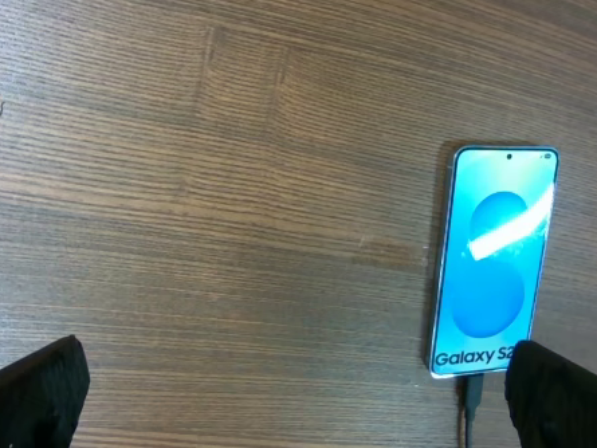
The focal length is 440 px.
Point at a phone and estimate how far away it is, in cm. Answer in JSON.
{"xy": [505, 175], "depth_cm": 25.1}
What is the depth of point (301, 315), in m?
0.251
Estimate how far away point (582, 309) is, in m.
0.299
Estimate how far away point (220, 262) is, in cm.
23.3
